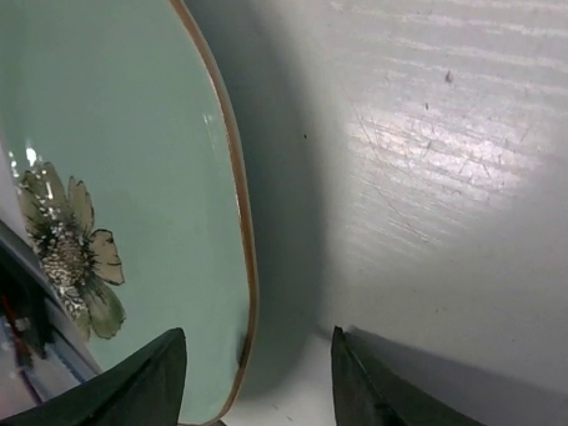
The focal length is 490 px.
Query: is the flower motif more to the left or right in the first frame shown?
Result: left
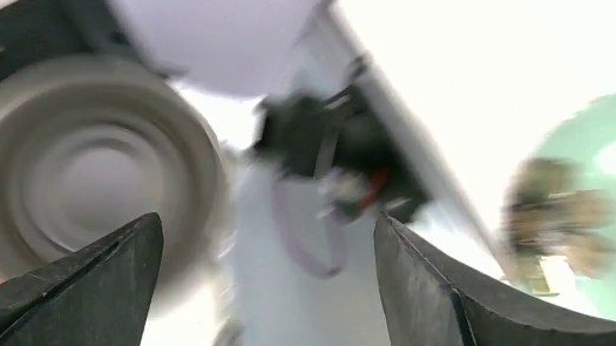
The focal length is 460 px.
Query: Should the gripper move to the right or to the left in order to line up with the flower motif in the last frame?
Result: right
